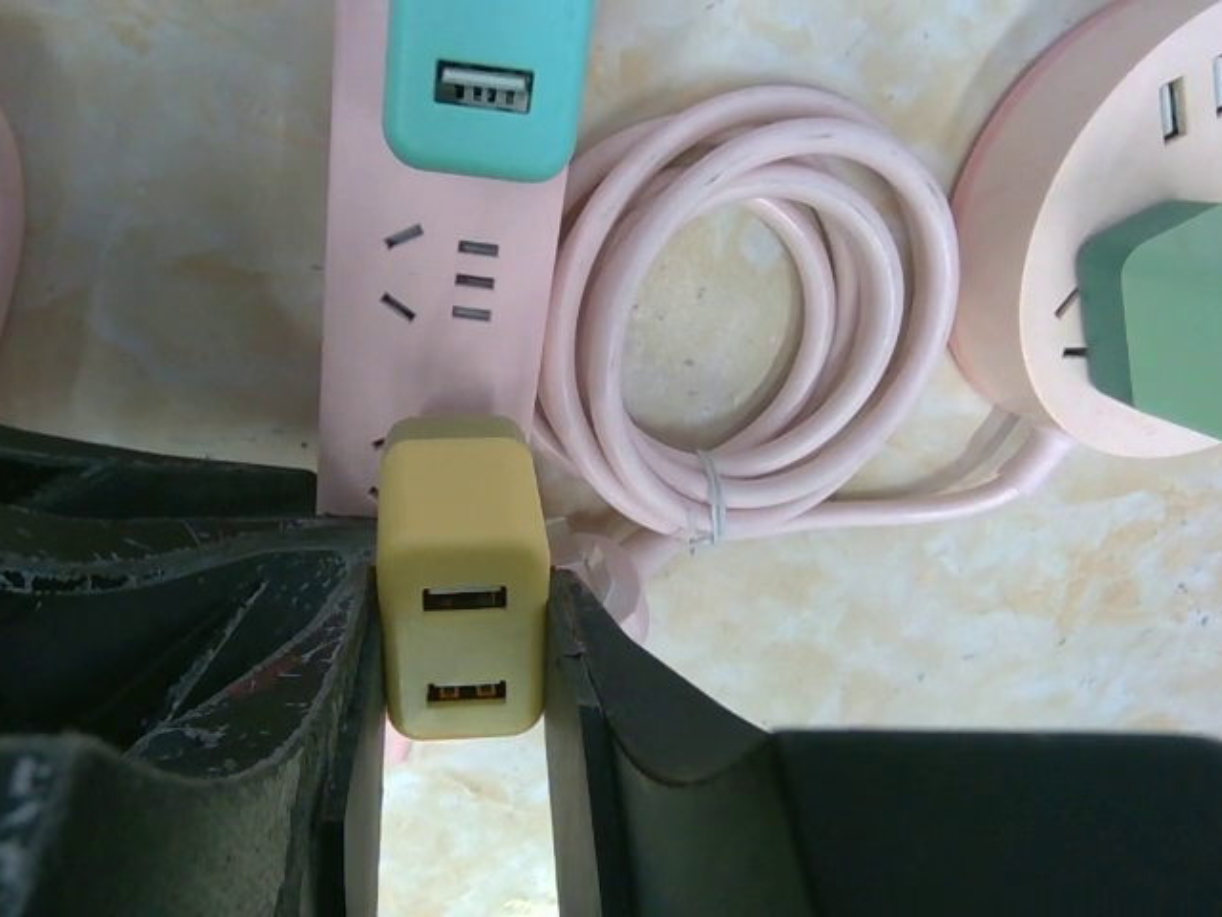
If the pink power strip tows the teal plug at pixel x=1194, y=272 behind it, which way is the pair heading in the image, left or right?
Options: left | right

left

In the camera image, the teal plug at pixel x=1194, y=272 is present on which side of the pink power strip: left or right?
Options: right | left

right

